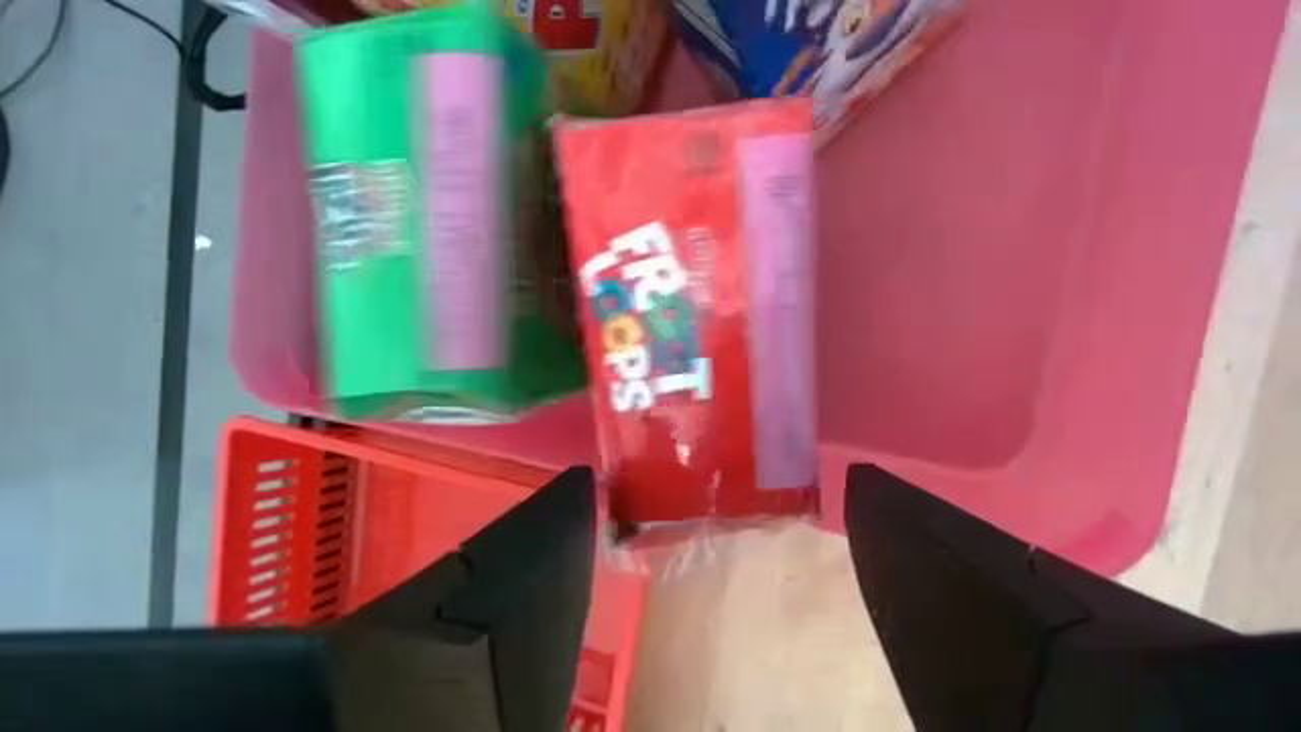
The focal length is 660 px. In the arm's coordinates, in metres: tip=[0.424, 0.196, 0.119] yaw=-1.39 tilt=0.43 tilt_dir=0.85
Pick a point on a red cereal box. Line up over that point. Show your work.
Red cereal box: at (702, 328)
Where the gripper would land: (716, 487)
Offset right in the image ≈ 0.001 m
Offset up in the image ≈ 0.026 m
Image right, in the arm's axes = (cos(yaw), sin(yaw)) = (cos(-1.39), sin(-1.39)) = (0.180, -0.984)
Image up, in the arm's axes = (-sin(yaw), cos(yaw)) = (0.984, 0.180)
Move = offset right × image right + offset up × image up = 0.001 × (0.180, -0.984) + 0.026 × (0.984, 0.180) = (0.026, 0.004) m
Goal = tip + move = (0.424, 0.196) + (0.026, 0.004) = (0.450, 0.200) m
Length of the move = √(0.026² + 0.004²) = 0.026 m
Lined up before moving (within 0.02 m)? 0.026 ≥ 0.02, so no
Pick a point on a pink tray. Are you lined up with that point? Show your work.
Pink tray: at (1017, 267)
Where the gripper would land: (716, 487)
Offset right in the image ≈ 0.071 m
Offset up in the image ≈ 0.049 m
Image right, in the arm's axes = (cos(yaw), sin(yaw)) = (cos(-1.39), sin(-1.39)) = (0.180, -0.984)
Image up, in the arm's axes = (-sin(yaw), cos(yaw)) = (0.984, 0.180)
Move = offset right × image right + offset up × image up = 0.071 × (0.180, -0.984) + 0.049 × (0.984, 0.180) = (0.061, -0.061) m
Goal = tip + move = (0.424, 0.196) + (0.061, -0.061) = (0.485, 0.135) m
Length of the move = √(0.061² + (-0.061)²) = 0.086 m
Lined up (within 0.02 m)? 0.086 ≥ 0.02, so no
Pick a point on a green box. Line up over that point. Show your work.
Green box: at (417, 212)
Where the gripper would land: (716, 487)
Offset right in the image ≈ -0.039 m
Offset up in the image ≈ 0.044 m
Image right, in the arm's axes = (cos(yaw), sin(yaw)) = (cos(-1.39), sin(-1.39)) = (0.180, -0.984)
Image up, in the arm's axes = (-sin(yaw), cos(yaw)) = (0.984, 0.180)
Move = offset right × image right + offset up × image up = -0.039 × (0.180, -0.984) + 0.044 × (0.984, 0.180) = (0.036, 0.046) m
Goal = tip + move = (0.424, 0.196) + (0.036, 0.046) = (0.460, 0.242) m
Length of the move = √(0.036² + 0.046²) = 0.058 m
Lined up before moving (within 0.02 m)? 0.058 ≥ 0.02, so no
